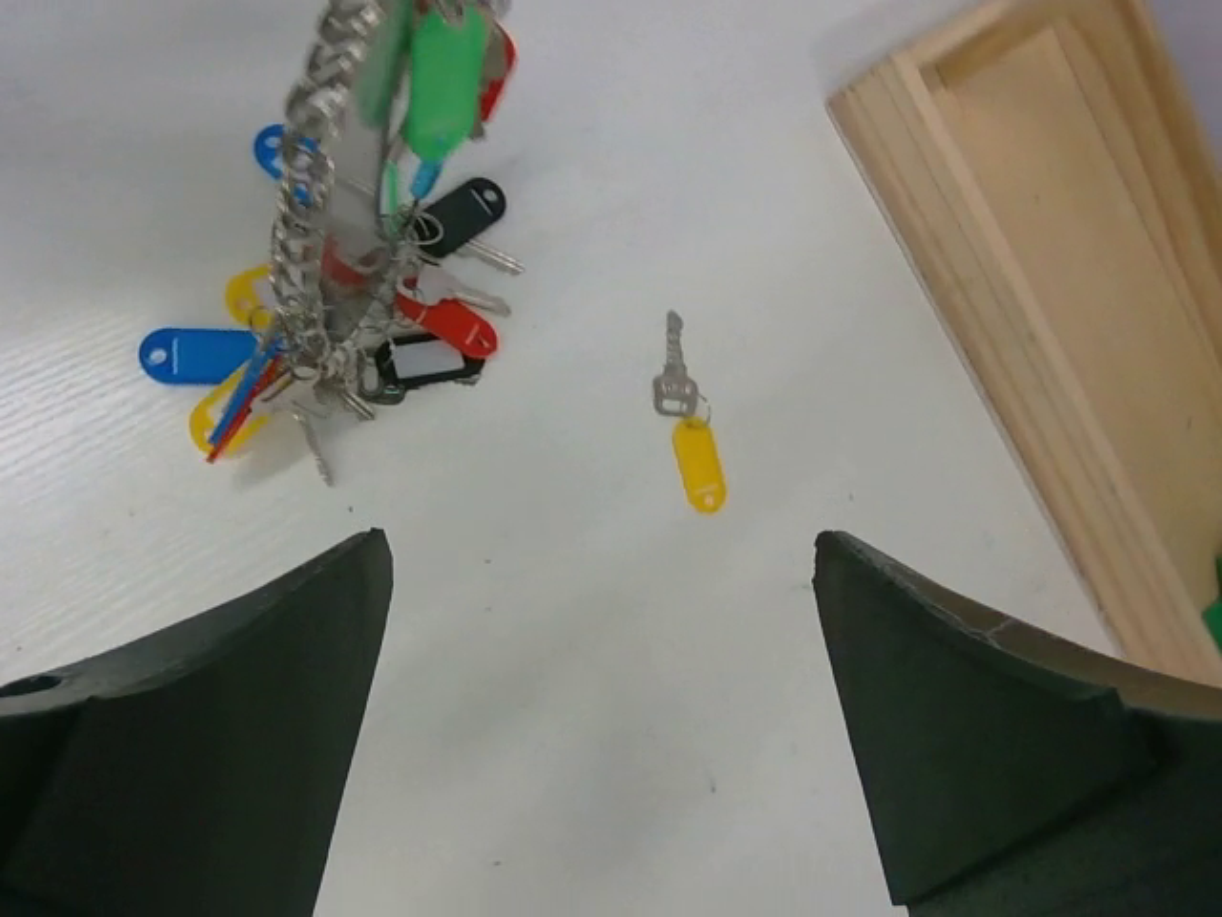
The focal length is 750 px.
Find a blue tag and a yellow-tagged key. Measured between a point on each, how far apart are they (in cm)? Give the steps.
Blue tag: pixel (176, 354), depth: about 27.9 cm
Yellow-tagged key: pixel (249, 295), depth: about 29.3 cm
Gap across the image: about 3.3 cm
Depth gap = 29.3 - 27.9 = 1.4 cm
Straight-line distance = sqrt(gap across the image^2 + depth gap^2) = sqrt(3.3^2 + 1.4^2) = 3.6 cm
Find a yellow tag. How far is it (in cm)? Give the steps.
Pixel: (697, 459)
Opposite edges: (687, 418), (711, 513)
Apparent span = sqrt((711 - 687)^2 + (513 - 418)^2) = 98 px
Actual span: about 4.8 cm
Depth = focal length * actual span / apparent span = 750 * 4.8 / 98 = 36.7 cm
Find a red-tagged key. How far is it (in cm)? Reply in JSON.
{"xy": [447, 319], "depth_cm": 32.1}
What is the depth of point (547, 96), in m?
0.35
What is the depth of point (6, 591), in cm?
25.5
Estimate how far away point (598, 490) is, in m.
0.35
